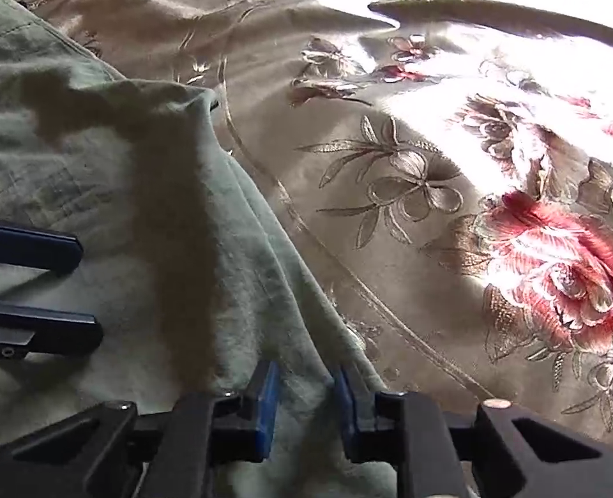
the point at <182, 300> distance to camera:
7.1 inches
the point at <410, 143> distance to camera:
9.5 inches
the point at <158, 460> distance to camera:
2.7 inches
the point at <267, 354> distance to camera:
6.0 inches
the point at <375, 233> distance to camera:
8.2 inches
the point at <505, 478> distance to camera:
2.6 inches
